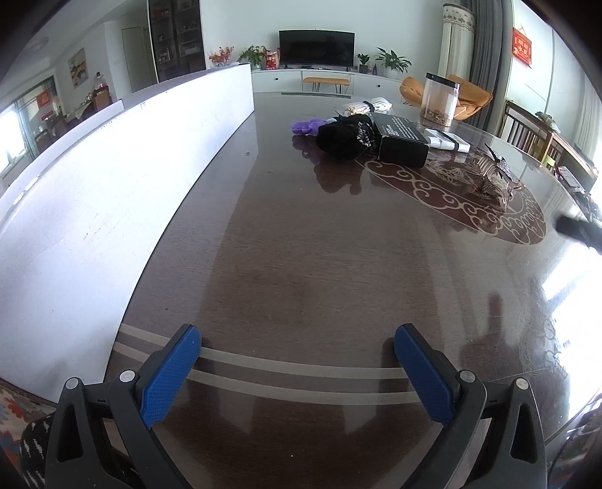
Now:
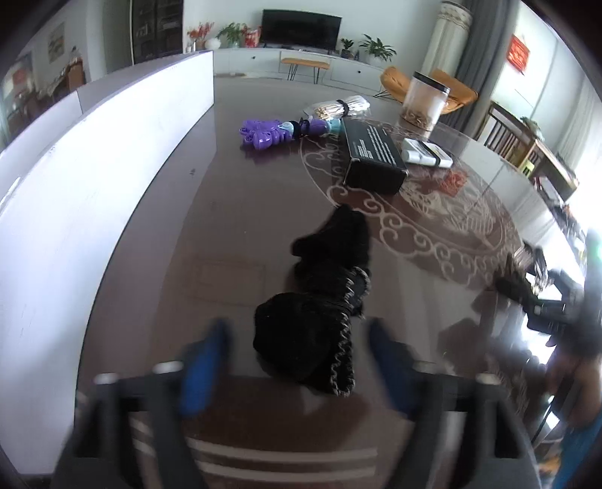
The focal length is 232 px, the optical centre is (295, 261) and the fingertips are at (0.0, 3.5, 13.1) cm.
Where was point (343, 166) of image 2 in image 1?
[376, 147]
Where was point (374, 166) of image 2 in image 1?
[400, 140]
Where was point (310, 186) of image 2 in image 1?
[351, 162]
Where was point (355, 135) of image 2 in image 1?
[382, 122]
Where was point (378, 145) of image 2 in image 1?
[402, 128]
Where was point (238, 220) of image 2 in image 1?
[294, 182]
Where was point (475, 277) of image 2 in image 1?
[502, 230]
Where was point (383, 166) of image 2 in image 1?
[408, 141]
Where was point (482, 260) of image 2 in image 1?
[507, 219]
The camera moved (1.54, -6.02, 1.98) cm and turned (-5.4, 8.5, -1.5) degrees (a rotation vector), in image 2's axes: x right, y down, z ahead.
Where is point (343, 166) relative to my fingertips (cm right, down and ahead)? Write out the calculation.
Same point in image 1: (376, 147)
Lens distortion: too large to triangulate
Estimated depth ≈ 21.4 cm
Right of the camera ≈ 4.9 cm
Down from the camera ≈ -9.5 cm
From the fingertips = (right, down, depth) − fingertips = (4.9, -9.5, 21.4) − (0.0, 3.5, 13.1) = (4.9, -13.0, 8.3) cm
Between the fingers? no
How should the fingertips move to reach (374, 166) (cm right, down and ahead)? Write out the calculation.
Same point in image 1: (400, 140)
Lens distortion: too large to triangulate
Estimated depth ≈ 18.9 cm
Right of the camera ≈ 7.2 cm
Down from the camera ≈ -8.7 cm
From the fingertips = (right, down, depth) − fingertips = (7.2, -8.7, 18.9) − (0.0, 3.5, 13.1) = (7.2, -12.2, 5.8) cm
Between the fingers? no
